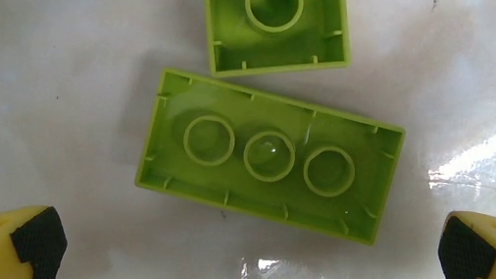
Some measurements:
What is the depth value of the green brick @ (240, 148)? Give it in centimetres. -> About 10.4 cm
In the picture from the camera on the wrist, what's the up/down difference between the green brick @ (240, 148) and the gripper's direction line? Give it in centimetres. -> 1.2 cm up
